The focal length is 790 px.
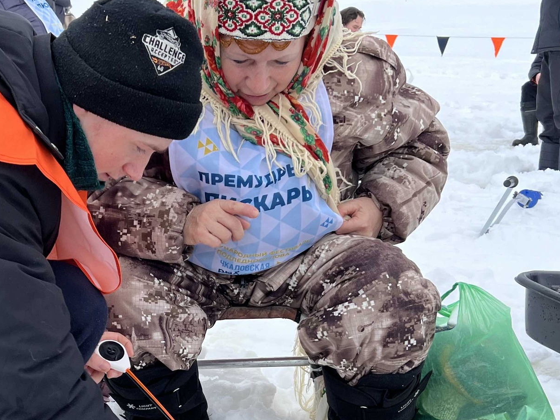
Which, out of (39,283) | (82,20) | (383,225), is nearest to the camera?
(39,283)

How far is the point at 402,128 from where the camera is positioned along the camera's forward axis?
201cm

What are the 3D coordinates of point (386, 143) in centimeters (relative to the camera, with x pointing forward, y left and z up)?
(202, -25, 16)

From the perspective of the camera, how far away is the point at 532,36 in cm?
1545

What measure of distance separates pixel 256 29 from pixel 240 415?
3.25 ft

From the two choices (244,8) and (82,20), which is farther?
(244,8)

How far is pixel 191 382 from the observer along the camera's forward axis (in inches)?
70.6

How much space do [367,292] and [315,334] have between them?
0.14 meters

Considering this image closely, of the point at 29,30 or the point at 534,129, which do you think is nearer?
the point at 29,30

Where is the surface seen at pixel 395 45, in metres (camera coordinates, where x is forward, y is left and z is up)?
(14.54, -1.95, 2.84)

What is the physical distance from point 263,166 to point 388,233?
421mm

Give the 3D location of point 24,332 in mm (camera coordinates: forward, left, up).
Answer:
(962, 326, -156)

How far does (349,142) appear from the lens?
1990mm

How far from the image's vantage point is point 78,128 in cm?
122

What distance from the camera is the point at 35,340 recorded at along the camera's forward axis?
3.19 ft

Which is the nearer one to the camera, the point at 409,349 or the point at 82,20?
the point at 82,20

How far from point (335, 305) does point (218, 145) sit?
0.44 metres

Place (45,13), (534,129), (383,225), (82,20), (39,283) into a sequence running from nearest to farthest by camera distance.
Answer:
(39,283) < (82,20) < (383,225) < (45,13) < (534,129)

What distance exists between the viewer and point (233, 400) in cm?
216

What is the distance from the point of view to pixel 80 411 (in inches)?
39.8

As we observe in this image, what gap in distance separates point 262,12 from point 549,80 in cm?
424

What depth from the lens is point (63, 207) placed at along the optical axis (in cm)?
126

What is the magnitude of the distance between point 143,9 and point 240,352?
4.95 feet
